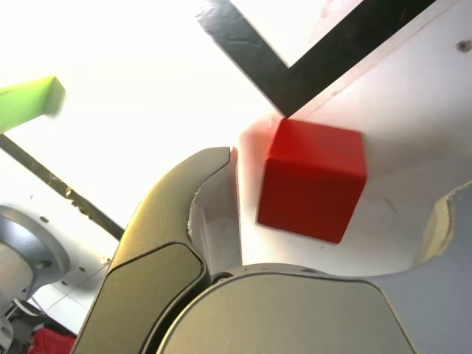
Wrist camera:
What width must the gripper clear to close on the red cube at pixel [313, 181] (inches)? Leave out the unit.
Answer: 1.5
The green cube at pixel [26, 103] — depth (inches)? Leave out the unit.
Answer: 6.8
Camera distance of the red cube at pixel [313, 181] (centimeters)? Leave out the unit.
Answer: 11.5
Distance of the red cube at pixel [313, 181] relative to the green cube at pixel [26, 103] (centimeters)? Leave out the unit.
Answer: 17.4
